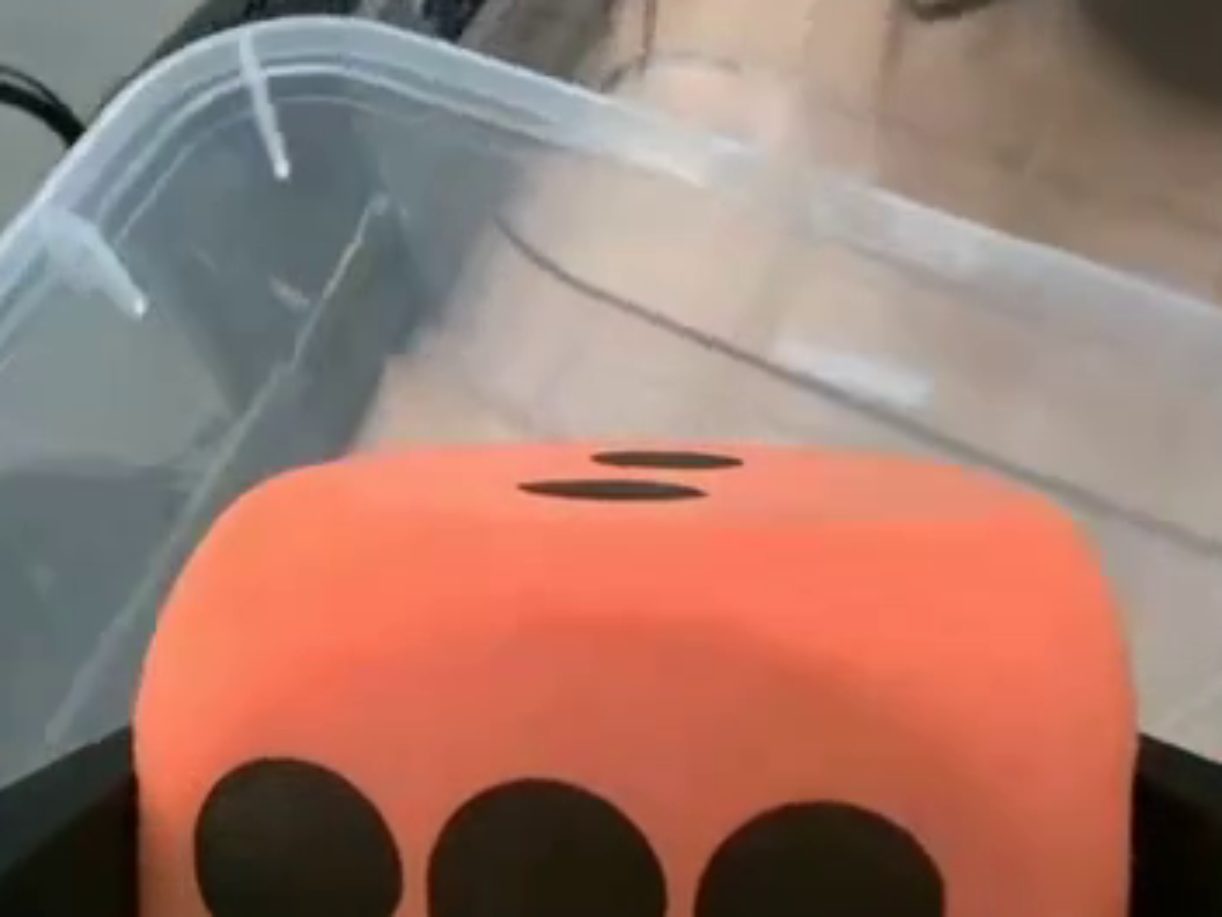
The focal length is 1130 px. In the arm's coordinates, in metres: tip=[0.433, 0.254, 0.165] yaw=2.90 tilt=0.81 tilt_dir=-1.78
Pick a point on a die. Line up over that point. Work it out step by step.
Die: pixel (633, 793)
Going straight down, the gripper lands at: (602, 742)
Offset right in the picture ≈ 0.001 m
Offset up in the picture ≈ -0.012 m
Picture right, in the arm's axes = (cos(yaw), sin(yaw)) = (cos(2.90), sin(2.90)) = (-0.971, 0.239)
Picture up, in the arm's axes = (-sin(yaw), cos(yaw)) = (-0.239, -0.971)
Move = offset right * picture right + offset up * picture up = 0.001 * (-0.971, 0.239) + (-0.012) * (-0.239, -0.971) = (0.002, 0.012) m
Target = tip + move = (0.433, 0.254) + (0.002, 0.012) = (0.435, 0.266) m
Length of the move = sqrt(0.002^2 + 0.012^2) = 0.012 m
Lined up before the move (within 0.02 m)? 0.012 < 0.02, so yes
